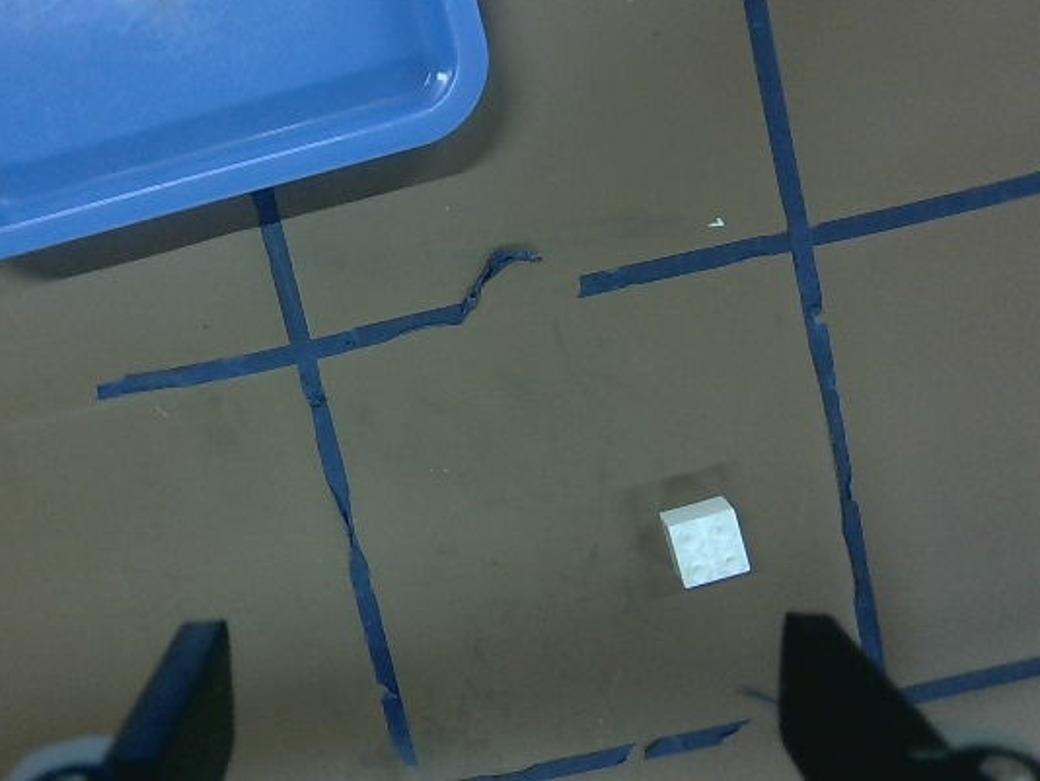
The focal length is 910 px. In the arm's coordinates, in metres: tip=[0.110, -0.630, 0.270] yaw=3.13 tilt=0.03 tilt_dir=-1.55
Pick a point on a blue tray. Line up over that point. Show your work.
Blue tray: at (108, 36)
Going straight down, the gripper lands at: (462, 385)
Offset right in the picture ≈ -0.159 m
Offset up in the picture ≈ 0.166 m
Picture right, in the arm's axes = (cos(yaw), sin(yaw)) = (cos(3.13), sin(3.13)) = (-1.000, 0.012)
Picture up, in the arm's axes = (-sin(yaw), cos(yaw)) = (-0.012, -1.000)
Move = offset right · picture right + offset up · picture up = -0.159 · (-1.000, 0.012) + 0.166 · (-0.012, -1.000) = (0.157, -0.168) m
New position = tip + move = (0.110, -0.630) + (0.157, -0.168) = (0.267, -0.798) m
Length of the move = √(0.157² + (-0.168)²) = 0.230 m
Lined up to begin with (within 0.02 m)? 0.230 ≥ 0.02, so no
